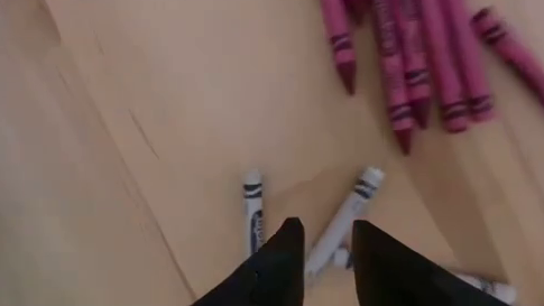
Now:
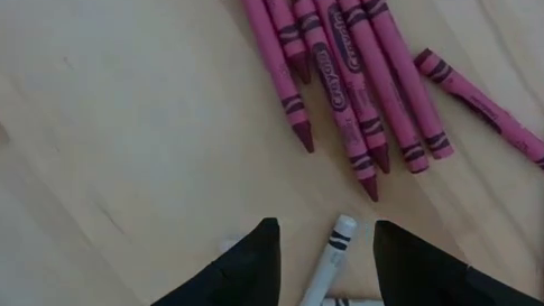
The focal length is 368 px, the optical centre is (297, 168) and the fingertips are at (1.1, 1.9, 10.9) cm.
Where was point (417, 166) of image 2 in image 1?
[456, 126]
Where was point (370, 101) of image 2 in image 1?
[420, 51]
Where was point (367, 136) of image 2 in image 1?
[410, 86]
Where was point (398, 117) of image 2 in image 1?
[446, 72]
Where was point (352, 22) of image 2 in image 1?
out of view
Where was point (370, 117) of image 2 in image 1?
[417, 67]
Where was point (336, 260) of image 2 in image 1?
[357, 209]
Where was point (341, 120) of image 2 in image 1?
[387, 66]
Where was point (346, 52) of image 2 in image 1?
out of view
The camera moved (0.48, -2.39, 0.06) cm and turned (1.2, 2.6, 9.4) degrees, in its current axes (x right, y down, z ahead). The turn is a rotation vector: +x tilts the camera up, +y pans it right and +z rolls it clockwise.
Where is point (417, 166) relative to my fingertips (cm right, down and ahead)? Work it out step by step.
In image 1: (456, 126)
Lens distortion: small
Without the rotation = (456, 126) rotated by (-1.2, -2.6, -9.4) degrees = (428, 111)
Parallax in y = 111 − 166 = -55 px
Pixels from centre = 111 − 168 = -57 px
Depth = (focal length × move down − pixels from centre × move ahead) / parallax = (368 × (-2.39) − (-57) × 0.06) / (-55) = (-879.52 − (-3.42)) / (-55) = -876.1 / (-55) = 15.9 cm
Right of the camera = (x − centre x) × depth / focal length = (417 − 297) × 15.9 / 368 = 5.2 cm
Down from the camera = (y − centre y) × depth / focal length = (166 − 168) × 15.9 / 368 = -0.1 cm
From the fingertips = (right, down, depth) − fingertips = (5.2, -0.1, 15.9) − (1.1, 1.9, 10.9) = (4.1, -2.0, 5.0) cm
If I closed now, would that point be between the fingertips? no
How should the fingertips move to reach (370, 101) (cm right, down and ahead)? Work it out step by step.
In image 1: (420, 51)
Lens distortion: small
Without the rotation = (420, 51) rotated by (-1.2, -2.6, -9.4) degrees = (381, 44)
Parallax in y = 44 − 101 = -57 px
Pixels from centre = 44 − 168 = -124 px
Depth = (focal length × move down − pixels from centre × move ahead) / parallax = (368 × (-2.39) − (-124) × 0.06) / (-57) = (-879.52 − (-7.44)) / (-57) = -872.08 / (-57) = 15.3 cm
Right of the camera = (x − centre x) × depth / focal length = (370 − 297) × 15.3 / 368 = 3.0 cm
Down from the camera = (y − centre y) × depth / focal length = (101 − 168) × 15.3 / 368 = -2.8 cm
From the fingertips = (right, down, depth) − fingertips = (3.0, -2.8, 15.3) − (1.1, 1.9, 10.9) = (1.9, -4.7, 4.4) cm
If I closed now, would that point be between the fingertips? no
